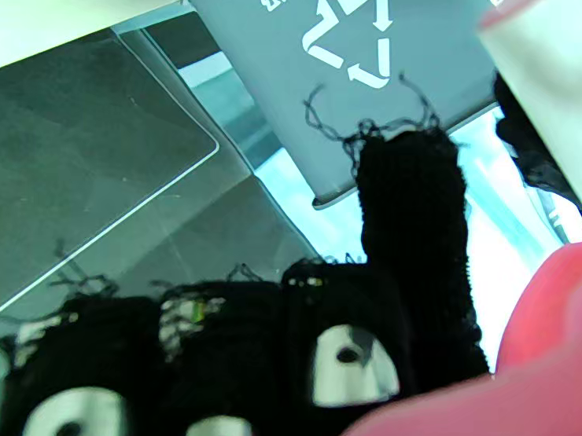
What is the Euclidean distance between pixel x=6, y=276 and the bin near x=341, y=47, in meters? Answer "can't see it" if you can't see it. Best guess: 0.338 metres.
